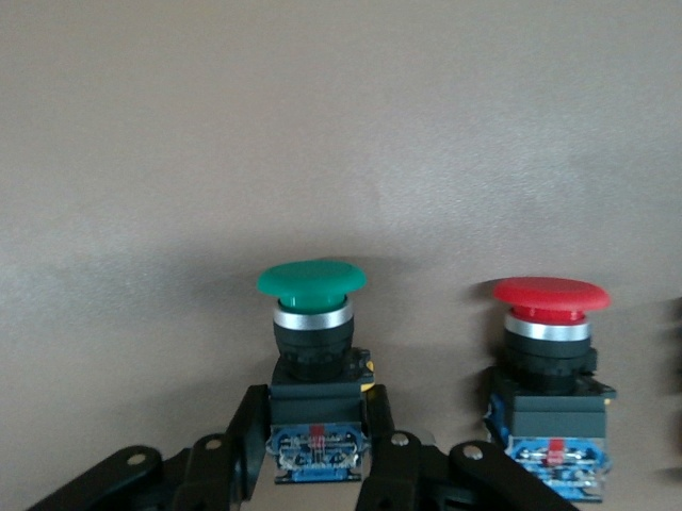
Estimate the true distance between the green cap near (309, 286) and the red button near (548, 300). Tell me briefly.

84 millimeters

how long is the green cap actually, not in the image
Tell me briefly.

38 millimeters, roughly.

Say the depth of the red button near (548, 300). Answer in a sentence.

I'd estimate 144 millimeters.

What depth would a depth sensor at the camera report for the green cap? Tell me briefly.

About 143 millimeters from the camera.

